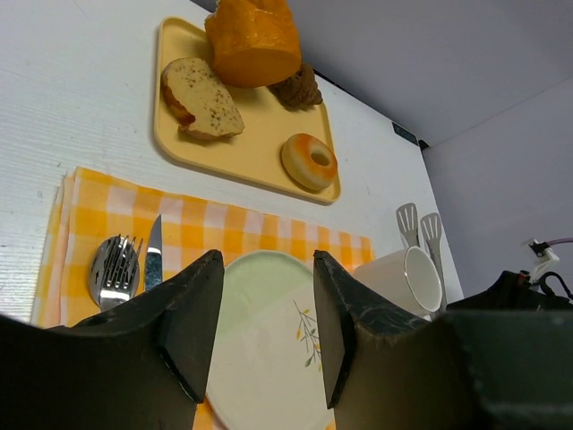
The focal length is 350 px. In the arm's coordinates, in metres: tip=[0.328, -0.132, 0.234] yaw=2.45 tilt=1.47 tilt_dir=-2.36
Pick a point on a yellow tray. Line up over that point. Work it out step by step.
Yellow tray: pixel (247, 157)
Going straight down, the gripper lands at: (107, 339)
Gap right in the image ≈ 0.118 m
Gap up in the image ≈ 0.253 m
Image right, in the arm's axes = (cos(yaw), sin(yaw)) = (cos(2.45), sin(2.45)) = (-0.770, 0.638)
Image up, in the arm's axes = (-sin(yaw), cos(yaw)) = (-0.638, -0.770)
Move = gap right * image right + gap up * image up = 0.118 * (-0.770, 0.638) + 0.253 * (-0.638, -0.770) = (-0.252, -0.120) m
Goal = tip + move = (0.328, -0.132) + (-0.252, -0.120) = (0.076, -0.252) m
Distance to move = sqrt((-0.252)^2 + (-0.120)^2) = 0.279 m
Lined up to begin with (within 0.02 m)? 0.279 >= 0.02, so no
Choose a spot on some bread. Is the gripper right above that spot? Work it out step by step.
Bread: pixel (195, 96)
Going straight down, the gripper lands at: (107, 339)
Gap right in the image ≈ 0.022 m
Gap up in the image ≈ 0.279 m
Image right, in the arm's axes = (cos(yaw), sin(yaw)) = (cos(2.45), sin(2.45)) = (-0.770, 0.638)
Image up, in the arm's axes = (-sin(yaw), cos(yaw)) = (-0.638, -0.770)
Move = gap right * image right + gap up * image up = 0.022 * (-0.770, 0.638) + 0.279 * (-0.638, -0.770) = (-0.195, -0.201) m
Goal = tip + move = (0.328, -0.132) + (-0.195, -0.201) = (0.133, -0.333) m
Distance to move = sqrt((-0.195)^2 + (-0.201)^2) = 0.280 m
Lined up (within 0.02 m)? 0.280 >= 0.02, so no
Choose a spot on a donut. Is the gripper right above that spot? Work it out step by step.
Donut: pixel (309, 160)
Going straight down, the gripper lands at: (107, 339)
Gap right in the image ≈ 0.195 m
Gap up in the image ≈ 0.264 m
Image right, in the arm's axes = (cos(yaw), sin(yaw)) = (cos(2.45), sin(2.45)) = (-0.770, 0.638)
Image up, in the arm's axes = (-sin(yaw), cos(yaw)) = (-0.638, -0.770)
Move = gap right * image right + gap up * image up = 0.195 * (-0.770, 0.638) + 0.264 * (-0.638, -0.770) = (-0.319, -0.079) m
Goal = tip + move = (0.328, -0.132) + (-0.319, -0.079) = (0.009, -0.211) m
Distance to move = sqrt((-0.319)^2 + (-0.079)^2) = 0.329 m
Lined up (within 0.02 m)? 0.329 >= 0.02, so no
